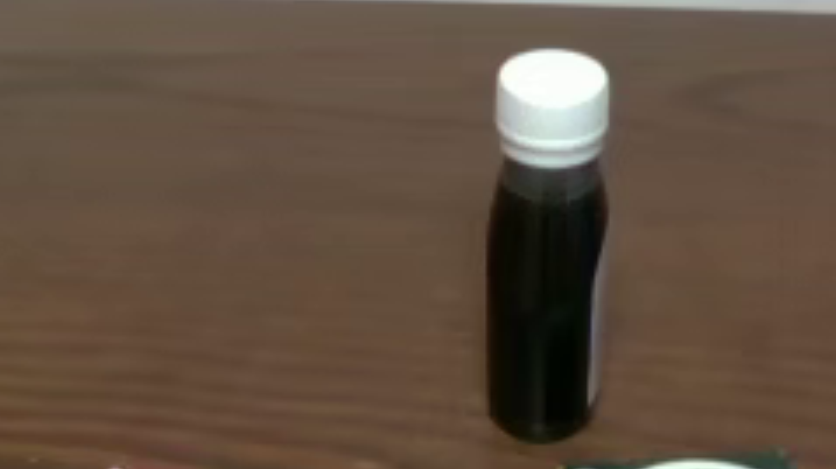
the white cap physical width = 0.028 m
